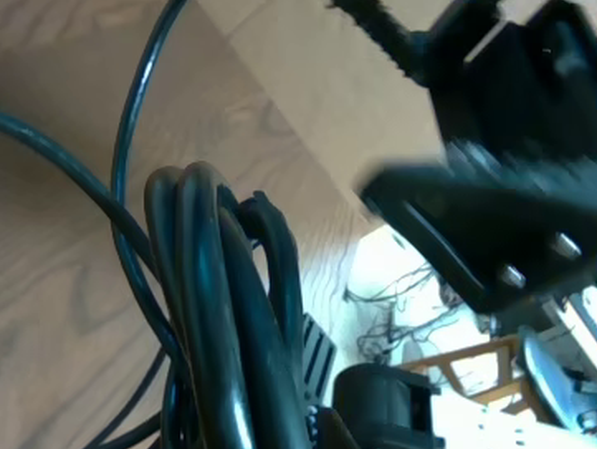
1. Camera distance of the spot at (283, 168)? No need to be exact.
802 mm
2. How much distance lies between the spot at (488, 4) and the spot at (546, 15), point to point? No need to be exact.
24 mm
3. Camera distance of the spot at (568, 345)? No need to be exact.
2269 mm
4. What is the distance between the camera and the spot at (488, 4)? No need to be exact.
226 mm
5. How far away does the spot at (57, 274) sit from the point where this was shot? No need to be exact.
403 mm
